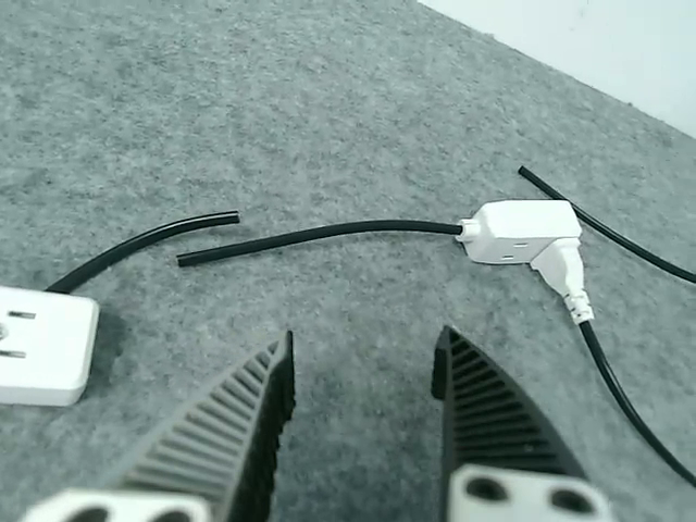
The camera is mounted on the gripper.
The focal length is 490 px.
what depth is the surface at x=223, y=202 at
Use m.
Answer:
~0.187 meters
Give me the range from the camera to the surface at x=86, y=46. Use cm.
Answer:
~20.7 centimeters
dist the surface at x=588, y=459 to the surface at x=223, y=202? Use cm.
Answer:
~16.6 centimeters
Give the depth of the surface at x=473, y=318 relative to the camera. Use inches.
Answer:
~7.7 inches
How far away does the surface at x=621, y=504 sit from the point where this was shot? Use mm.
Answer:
~176 millimeters
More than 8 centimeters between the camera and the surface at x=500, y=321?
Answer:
yes
